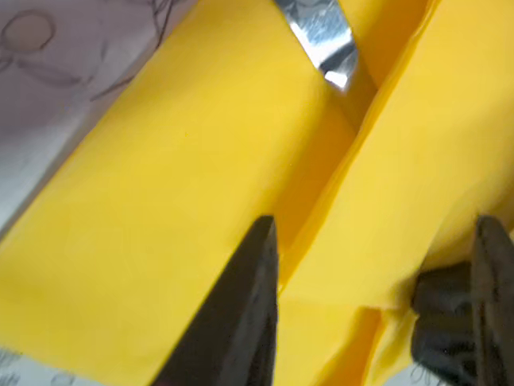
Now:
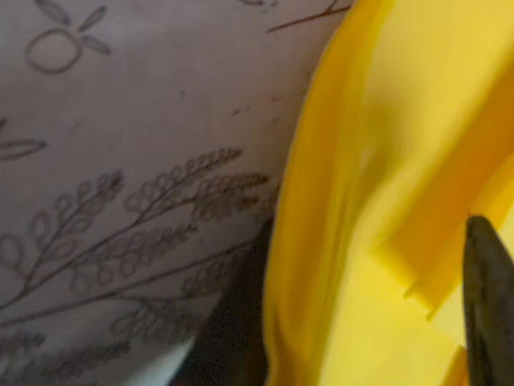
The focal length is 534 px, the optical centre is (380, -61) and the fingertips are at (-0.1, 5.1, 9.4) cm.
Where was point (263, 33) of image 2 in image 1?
[87, 101]
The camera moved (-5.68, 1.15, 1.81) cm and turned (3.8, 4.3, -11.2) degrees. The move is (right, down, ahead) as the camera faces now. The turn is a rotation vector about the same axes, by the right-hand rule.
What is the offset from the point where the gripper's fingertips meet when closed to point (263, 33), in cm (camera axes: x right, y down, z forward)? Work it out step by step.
Match in image 1: (87, 101)
Lens distortion: small
Corrected for the turn = (87, 101) rotated by (-3.8, -4.3, 11.2) degrees = (-6, 80)
Shift in x = -6 - 263 = -269 px
Pixels from centre = -6 - 380 = -386 px
Depth = (focal length * move right - pixels from centre * move ahead) / shift = (534 * (-5.68) - (-386) * 1.81) / (-269) = (-3033.12 - (-698.66)) / (-269) = -2334.46 / (-269) = 8.7 cm
Right of the camera = (x - centre x) * depth / focal length = (263 - 380) * 8.7 / 534 = -1.9 cm
Down from the camera = (y - centre y) * depth / focal length = (33 - (-61)) * 8.7 / 534 = 1.5 cm
From the fingertips = (right, down, depth) - fingertips = (-1.9, 1.5, 8.7) - (-0.1, 5.1, 9.4) = (-1.8, -3.6, -0.7) cm
Between the fingers? no
